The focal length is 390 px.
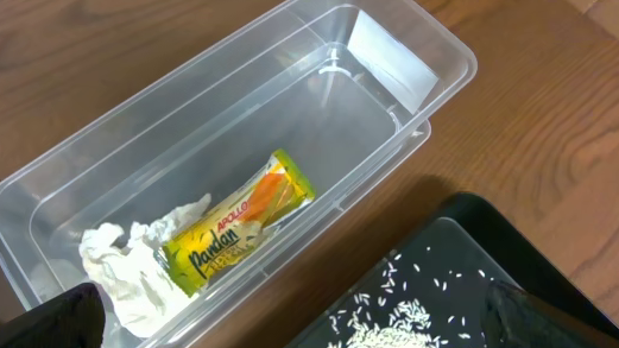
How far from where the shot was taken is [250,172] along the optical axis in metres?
0.342

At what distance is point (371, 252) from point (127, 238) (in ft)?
0.644

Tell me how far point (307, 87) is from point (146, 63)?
0.163 metres

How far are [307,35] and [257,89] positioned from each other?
0.214ft

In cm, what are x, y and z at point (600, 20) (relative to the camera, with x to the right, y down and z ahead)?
(32.9, -17.4, 45.7)

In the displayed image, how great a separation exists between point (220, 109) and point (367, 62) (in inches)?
5.78

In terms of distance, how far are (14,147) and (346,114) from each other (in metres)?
0.305

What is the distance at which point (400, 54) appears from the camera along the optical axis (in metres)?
0.326

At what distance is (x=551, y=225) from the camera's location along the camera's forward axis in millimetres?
357

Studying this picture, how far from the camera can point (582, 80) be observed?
42.4cm

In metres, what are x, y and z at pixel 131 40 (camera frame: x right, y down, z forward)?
(-0.184, -0.137, 0.385)

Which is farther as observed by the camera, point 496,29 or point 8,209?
point 496,29

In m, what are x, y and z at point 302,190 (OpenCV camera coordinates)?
(-0.007, 0.014, 0.321)

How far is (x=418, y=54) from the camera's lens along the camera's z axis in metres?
0.312

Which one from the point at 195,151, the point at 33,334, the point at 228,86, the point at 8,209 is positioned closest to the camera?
the point at 33,334

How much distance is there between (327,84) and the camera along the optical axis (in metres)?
0.383

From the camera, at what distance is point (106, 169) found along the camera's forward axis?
0.268m

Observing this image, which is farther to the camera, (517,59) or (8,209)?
(517,59)

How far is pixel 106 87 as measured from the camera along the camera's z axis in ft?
1.185

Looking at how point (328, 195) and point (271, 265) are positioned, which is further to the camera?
point (271, 265)

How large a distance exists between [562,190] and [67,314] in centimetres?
41.0

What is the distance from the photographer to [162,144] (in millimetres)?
304

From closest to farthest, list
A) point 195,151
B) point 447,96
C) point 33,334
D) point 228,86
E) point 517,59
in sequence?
point 33,334 → point 447,96 → point 228,86 → point 195,151 → point 517,59
